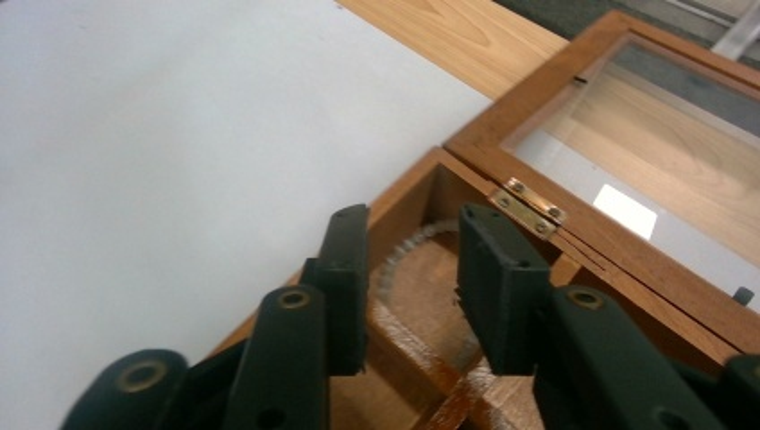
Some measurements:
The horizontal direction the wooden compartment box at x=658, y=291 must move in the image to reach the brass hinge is left.
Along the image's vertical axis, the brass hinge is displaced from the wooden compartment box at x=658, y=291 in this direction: up.
